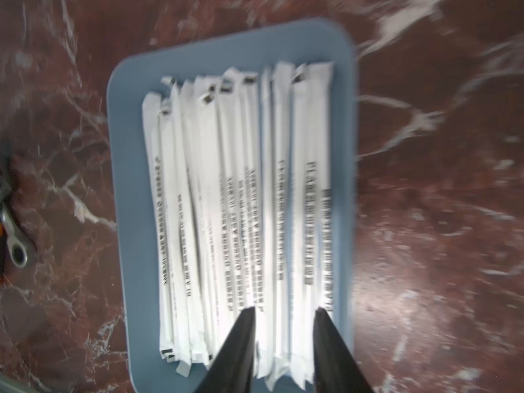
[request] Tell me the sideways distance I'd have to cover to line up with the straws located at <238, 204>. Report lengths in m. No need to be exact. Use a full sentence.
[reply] For the fingers to line up with the straws located at <238, 204>, the hand should shift 0.04 m left.
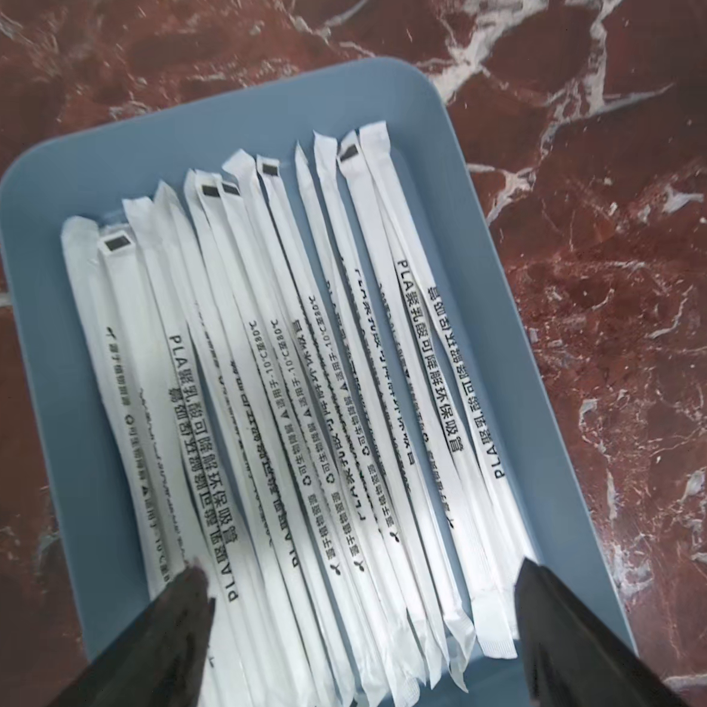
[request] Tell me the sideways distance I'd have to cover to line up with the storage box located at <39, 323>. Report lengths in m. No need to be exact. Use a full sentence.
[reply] For the fingers to line up with the storage box located at <39, 323>, the hand should shift 0.13 m left.
